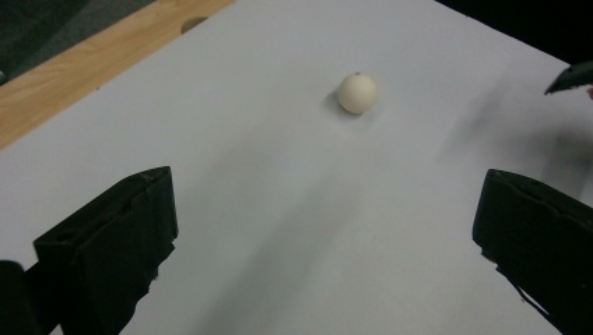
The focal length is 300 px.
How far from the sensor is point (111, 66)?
34.9 cm

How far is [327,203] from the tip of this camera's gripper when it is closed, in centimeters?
16.0

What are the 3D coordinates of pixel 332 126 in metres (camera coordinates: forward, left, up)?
(0.312, -0.036, 0.043)

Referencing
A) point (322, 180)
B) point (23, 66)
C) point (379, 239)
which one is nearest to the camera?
point (379, 239)

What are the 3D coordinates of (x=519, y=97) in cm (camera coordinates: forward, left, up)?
(35.5, -26.3, 8.4)

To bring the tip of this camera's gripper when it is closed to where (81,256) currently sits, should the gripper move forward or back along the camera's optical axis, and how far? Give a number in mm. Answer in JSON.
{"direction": "back", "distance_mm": 58}

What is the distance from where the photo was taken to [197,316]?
0.218 m

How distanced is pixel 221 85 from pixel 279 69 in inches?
2.67

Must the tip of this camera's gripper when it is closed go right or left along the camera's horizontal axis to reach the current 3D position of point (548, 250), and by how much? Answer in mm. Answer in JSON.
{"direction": "right", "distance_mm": 46}

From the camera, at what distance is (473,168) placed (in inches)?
11.91

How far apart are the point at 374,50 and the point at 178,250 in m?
0.312

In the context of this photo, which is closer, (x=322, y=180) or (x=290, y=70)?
(x=322, y=180)

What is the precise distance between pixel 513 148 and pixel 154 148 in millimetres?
363

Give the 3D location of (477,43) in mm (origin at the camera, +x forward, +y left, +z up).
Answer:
(395, -237, 163)

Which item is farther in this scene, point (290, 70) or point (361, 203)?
point (290, 70)

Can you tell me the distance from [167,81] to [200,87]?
35 millimetres

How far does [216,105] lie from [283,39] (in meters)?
0.126

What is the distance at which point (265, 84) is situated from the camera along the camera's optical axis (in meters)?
0.330

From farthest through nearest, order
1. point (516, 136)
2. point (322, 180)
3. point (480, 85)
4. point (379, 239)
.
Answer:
1. point (480, 85)
2. point (516, 136)
3. point (322, 180)
4. point (379, 239)

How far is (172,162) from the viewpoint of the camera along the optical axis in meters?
0.274

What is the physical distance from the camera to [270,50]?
356mm

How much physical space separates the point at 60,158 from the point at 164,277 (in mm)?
146

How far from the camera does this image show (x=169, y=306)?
0.219 meters

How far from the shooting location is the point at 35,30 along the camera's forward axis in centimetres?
118.8

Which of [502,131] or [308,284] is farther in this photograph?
[502,131]

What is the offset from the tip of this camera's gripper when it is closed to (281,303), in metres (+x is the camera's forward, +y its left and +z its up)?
(0.114, 0.021, -0.095)

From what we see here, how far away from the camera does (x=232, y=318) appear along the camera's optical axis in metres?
0.220
